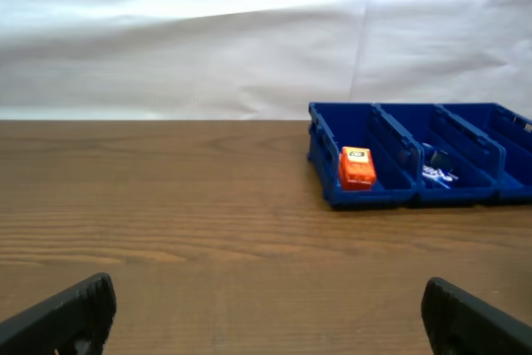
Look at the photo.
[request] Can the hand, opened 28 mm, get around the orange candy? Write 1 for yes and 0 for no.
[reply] 0
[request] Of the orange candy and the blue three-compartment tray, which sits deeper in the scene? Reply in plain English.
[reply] The blue three-compartment tray is further away.
